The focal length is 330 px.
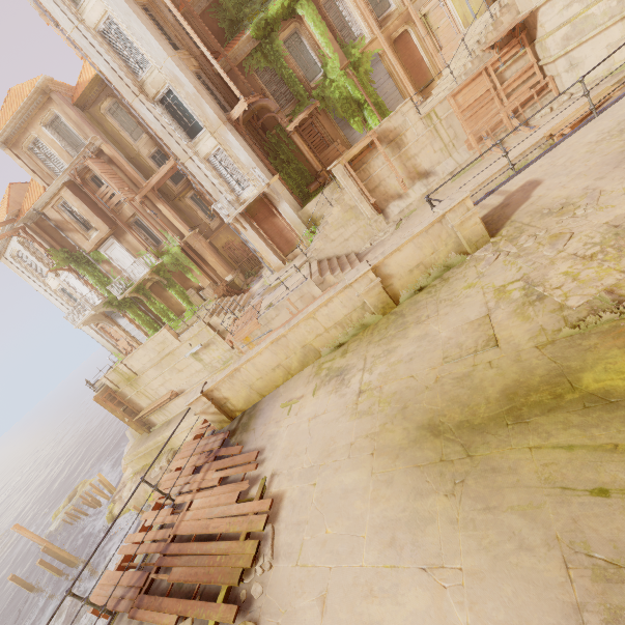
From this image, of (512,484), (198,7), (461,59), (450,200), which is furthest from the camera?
(198,7)

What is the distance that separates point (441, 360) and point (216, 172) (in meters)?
18.7

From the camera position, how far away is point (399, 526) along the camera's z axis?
386cm

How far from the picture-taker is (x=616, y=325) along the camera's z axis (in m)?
3.93

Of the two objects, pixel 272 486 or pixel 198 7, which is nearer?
pixel 272 486

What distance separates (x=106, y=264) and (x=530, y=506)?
29407 mm

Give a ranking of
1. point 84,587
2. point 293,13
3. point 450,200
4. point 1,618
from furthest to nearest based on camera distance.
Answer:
point 1,618, point 84,587, point 293,13, point 450,200

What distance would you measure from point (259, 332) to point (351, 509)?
44.4ft

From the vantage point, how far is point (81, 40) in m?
16.7

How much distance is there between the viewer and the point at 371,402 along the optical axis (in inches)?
226

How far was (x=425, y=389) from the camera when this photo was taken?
5149 mm

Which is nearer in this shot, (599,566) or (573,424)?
(599,566)

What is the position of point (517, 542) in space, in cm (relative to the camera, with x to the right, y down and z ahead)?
(186, 209, 304)

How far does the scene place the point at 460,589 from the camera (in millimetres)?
3063

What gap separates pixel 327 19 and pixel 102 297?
24.6 meters

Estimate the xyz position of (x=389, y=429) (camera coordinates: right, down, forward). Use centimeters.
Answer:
(115, 176, 503)

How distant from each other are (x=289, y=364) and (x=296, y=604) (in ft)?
15.7

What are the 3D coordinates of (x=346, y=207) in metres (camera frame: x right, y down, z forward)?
(1.84, -5.69, 17.99)

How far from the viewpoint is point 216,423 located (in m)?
8.78

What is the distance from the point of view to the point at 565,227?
578 cm

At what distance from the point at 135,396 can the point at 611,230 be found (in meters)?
28.3

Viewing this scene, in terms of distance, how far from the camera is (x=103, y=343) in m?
30.0

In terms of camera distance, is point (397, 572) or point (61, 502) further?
point (61, 502)
